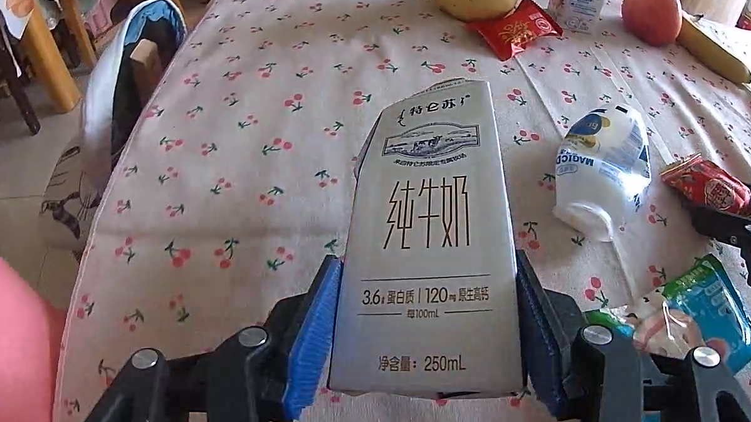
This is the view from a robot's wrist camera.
the white milk carton grasp width = 5.1 centimeters
the cherry-print tablecloth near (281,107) ↔ the white milk carton near (428,232) distance = 17.0 centimeters
the white milk carton/the cherry-print tablecloth closer to camera = The white milk carton
